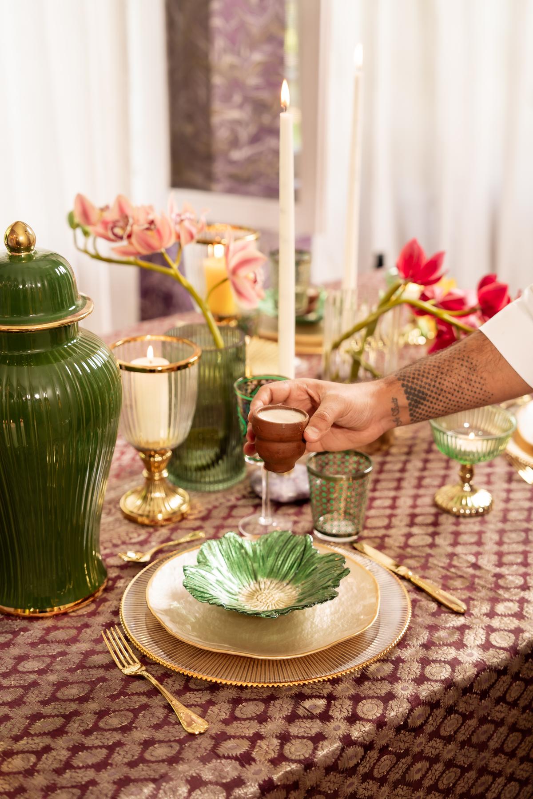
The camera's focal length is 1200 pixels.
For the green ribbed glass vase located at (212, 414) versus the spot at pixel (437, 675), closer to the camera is the spot at pixel (437, 675).
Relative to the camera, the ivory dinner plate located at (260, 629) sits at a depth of 133 cm.
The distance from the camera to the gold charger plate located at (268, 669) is 128 cm.
